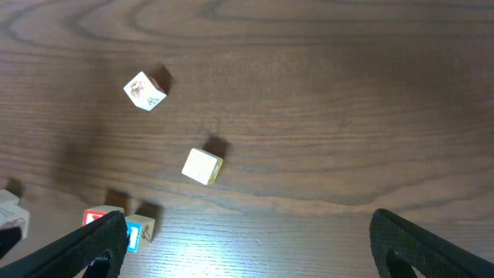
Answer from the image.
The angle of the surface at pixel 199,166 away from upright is 89°.
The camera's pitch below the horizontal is 79°.
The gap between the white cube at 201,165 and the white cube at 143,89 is 7.7 cm.
